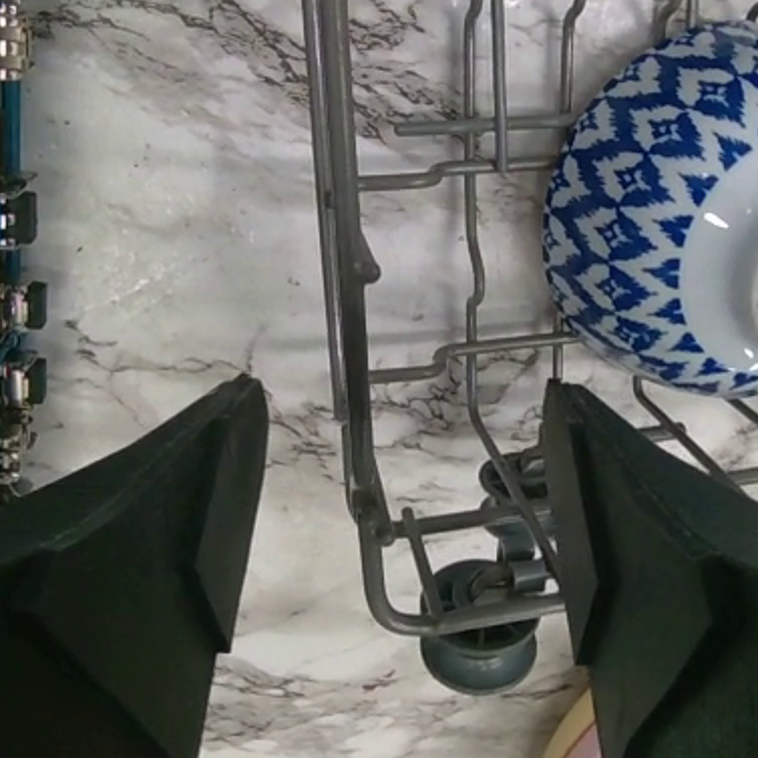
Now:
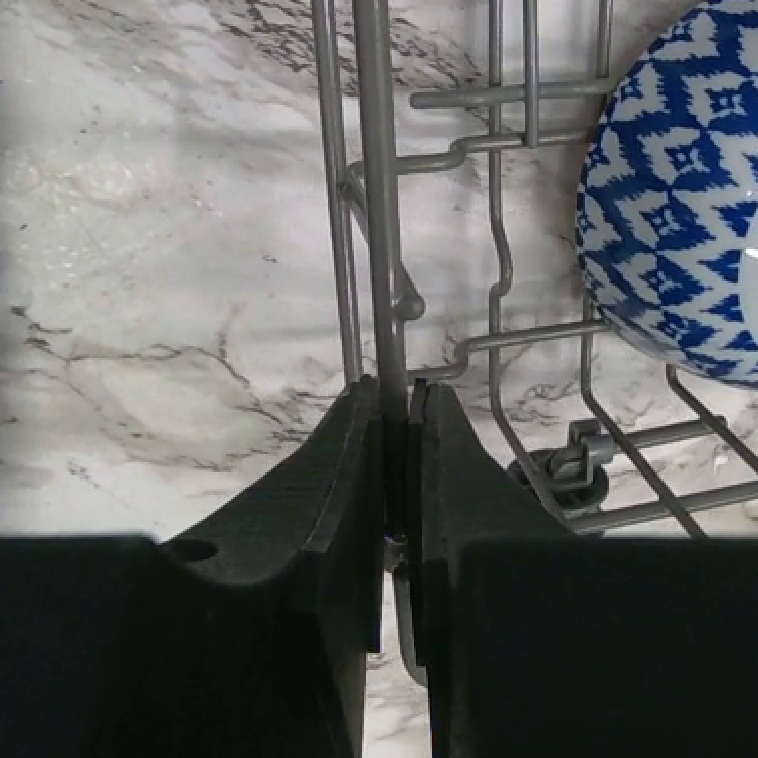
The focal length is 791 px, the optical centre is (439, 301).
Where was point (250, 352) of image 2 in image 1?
[274, 368]
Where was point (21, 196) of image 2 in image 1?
[79, 221]
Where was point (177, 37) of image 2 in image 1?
[219, 86]
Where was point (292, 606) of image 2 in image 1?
on the gripper
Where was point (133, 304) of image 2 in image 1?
[171, 320]
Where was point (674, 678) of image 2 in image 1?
on the gripper
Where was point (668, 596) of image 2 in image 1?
on the gripper
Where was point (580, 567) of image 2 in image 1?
on the gripper
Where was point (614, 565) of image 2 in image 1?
on the gripper
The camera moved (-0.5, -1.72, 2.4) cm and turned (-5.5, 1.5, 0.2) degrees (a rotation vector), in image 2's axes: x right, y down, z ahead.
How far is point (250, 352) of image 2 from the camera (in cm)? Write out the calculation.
Same point in image 1: (274, 368)
Lens distortion: small
Corrected for the turn = (274, 368) rotated by (5.5, -1.5, -0.2) degrees = (253, 293)
Parallax in y = 293 − 352 = -59 px
Pixels from centre = 293 − 301 = -8 px
Depth = (focal length × move down − pixels from centre × move ahead) / parallax = (791 × (-1.72) − (-8) × 2.4) / (-59) = (-1360.52 − (-19.2)) / (-59) = -1341.32 / (-59) = 22.7 cm
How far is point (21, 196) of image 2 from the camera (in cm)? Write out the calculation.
Same point in image 1: (79, 221)
Lens distortion: small
Corrected for the turn = (79, 221) rotated by (5.5, -1.5, -0.2) degrees = (48, 143)
Parallax in y = 143 − 196 = -53 px
Pixels from centre = 143 − 301 = -158 px
Depth = (focal length × move down − pixels from centre × move ahead) / parallax = (791 × (-1.72) − (-158) × 2.4) / (-53) = (-1360.52 − (-379.2)) / (-53) = -981.32 / (-53) = 18.5 cm
